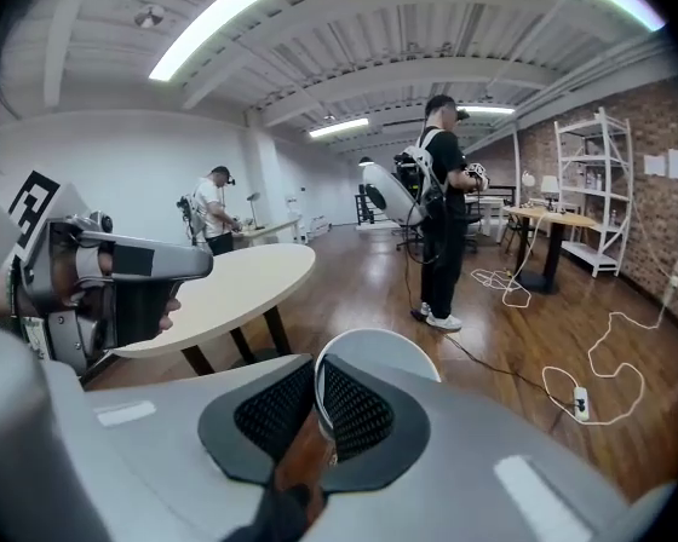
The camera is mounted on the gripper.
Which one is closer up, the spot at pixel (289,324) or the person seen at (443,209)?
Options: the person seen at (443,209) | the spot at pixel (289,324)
the person seen at (443,209)

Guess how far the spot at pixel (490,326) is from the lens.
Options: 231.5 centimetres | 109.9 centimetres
109.9 centimetres

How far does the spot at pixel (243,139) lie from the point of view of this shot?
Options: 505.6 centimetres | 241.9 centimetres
241.9 centimetres

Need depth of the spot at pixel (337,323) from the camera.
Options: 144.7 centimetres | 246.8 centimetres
144.7 centimetres

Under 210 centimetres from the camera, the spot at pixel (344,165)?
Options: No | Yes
No

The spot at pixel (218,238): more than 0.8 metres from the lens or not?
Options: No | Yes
Yes

